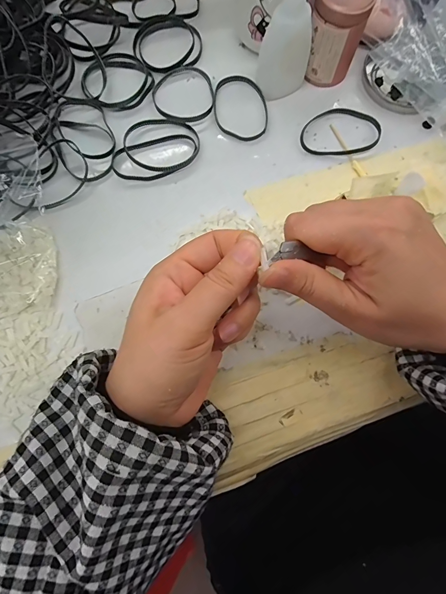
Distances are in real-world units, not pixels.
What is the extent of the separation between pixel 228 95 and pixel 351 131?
116 mm

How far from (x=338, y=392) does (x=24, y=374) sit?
229 mm

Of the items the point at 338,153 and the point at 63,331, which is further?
the point at 338,153

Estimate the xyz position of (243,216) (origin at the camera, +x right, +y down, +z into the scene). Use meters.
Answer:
(0.017, -0.066, 0.267)

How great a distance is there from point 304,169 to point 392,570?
43.1 cm

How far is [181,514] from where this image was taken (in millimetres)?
178

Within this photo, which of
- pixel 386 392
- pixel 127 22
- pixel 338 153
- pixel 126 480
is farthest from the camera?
pixel 127 22

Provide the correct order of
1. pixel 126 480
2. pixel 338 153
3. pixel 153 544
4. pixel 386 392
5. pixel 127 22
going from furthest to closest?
1. pixel 127 22
2. pixel 338 153
3. pixel 386 392
4. pixel 153 544
5. pixel 126 480

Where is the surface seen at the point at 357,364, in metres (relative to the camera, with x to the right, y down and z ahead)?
(0.100, 0.050, 0.239)

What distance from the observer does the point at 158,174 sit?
0.896ft

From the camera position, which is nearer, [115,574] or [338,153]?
[115,574]

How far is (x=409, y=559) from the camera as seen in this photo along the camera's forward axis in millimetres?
354

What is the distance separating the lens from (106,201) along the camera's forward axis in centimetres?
27.0

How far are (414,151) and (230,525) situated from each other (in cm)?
42.5

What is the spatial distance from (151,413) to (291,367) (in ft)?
0.38

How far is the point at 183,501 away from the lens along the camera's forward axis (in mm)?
172

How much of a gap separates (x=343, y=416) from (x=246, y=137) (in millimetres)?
242

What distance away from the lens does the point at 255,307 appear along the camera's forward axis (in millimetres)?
190

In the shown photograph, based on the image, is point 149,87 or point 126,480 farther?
point 149,87

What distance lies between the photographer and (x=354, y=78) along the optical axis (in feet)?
0.99

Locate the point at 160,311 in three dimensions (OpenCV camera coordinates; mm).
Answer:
(-33, 7, 169)

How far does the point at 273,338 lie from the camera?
24.4cm

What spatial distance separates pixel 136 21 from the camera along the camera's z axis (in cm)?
31.5
